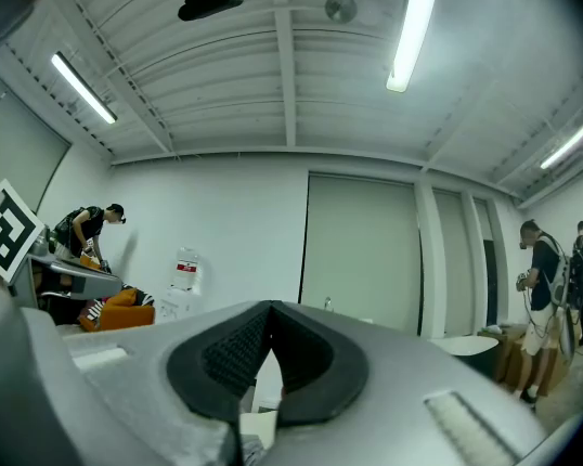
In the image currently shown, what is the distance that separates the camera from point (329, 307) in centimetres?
143.0

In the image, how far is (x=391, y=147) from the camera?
180.2 centimetres

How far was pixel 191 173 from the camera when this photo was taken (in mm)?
1969

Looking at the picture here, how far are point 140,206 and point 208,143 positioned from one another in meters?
1.421

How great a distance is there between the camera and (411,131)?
154.9 centimetres

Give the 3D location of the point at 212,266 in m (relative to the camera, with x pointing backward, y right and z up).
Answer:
(-1.615, -0.829, -0.364)

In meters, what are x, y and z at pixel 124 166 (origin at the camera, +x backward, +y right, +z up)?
(-2.111, -3.289, 1.298)

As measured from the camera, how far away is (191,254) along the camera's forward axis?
1464mm

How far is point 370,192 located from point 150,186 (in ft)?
10.472

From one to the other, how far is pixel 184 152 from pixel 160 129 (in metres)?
0.503

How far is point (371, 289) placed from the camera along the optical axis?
5.388 ft

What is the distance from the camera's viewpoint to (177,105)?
1.370 metres

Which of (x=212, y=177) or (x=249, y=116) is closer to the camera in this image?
(x=249, y=116)

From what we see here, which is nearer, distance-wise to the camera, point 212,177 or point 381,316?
point 381,316

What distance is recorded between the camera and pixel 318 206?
1.923 meters

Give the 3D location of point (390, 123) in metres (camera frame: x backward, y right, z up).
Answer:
(-1.502, 1.150, 1.201)

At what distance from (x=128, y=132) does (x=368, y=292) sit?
4098 millimetres

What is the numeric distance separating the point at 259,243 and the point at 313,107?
1555 millimetres

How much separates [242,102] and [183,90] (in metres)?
0.705

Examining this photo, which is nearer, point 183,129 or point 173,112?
point 173,112

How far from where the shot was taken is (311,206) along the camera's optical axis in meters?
1.923
